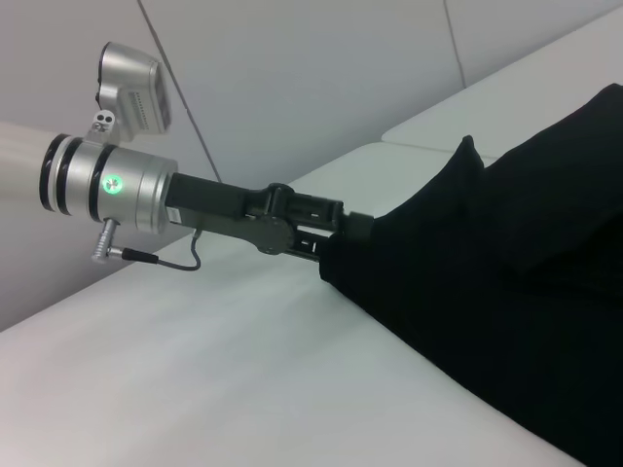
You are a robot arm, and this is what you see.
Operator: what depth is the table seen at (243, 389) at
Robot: around 16.0 inches
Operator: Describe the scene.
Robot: A silver and white robot arm reaches in from the left, with a black gripper at its end holding the edge of a black cloth. The cloth lies across a white surface and fills much of the right side. Pale panels with thin seams are in the background.
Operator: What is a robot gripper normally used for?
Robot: Grasping and holding objects
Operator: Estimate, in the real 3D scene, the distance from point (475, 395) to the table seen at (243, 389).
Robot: around 6.3 inches
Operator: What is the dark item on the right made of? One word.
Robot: Fabric
